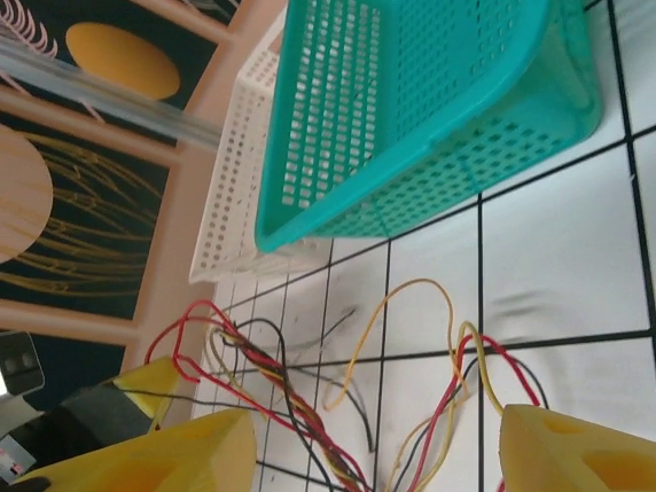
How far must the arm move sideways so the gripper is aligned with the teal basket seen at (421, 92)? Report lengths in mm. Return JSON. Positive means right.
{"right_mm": 44}

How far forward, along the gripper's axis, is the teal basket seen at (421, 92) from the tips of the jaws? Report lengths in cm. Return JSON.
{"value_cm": 35.2}

